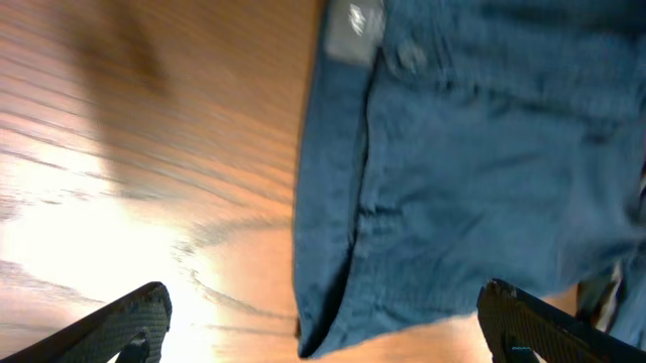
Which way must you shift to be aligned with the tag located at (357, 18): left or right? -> right
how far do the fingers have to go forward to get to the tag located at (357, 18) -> 0.140 meters
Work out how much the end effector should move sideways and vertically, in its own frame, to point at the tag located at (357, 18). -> 0.020 meters right, 0.074 meters up
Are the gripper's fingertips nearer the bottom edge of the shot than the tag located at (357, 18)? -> yes
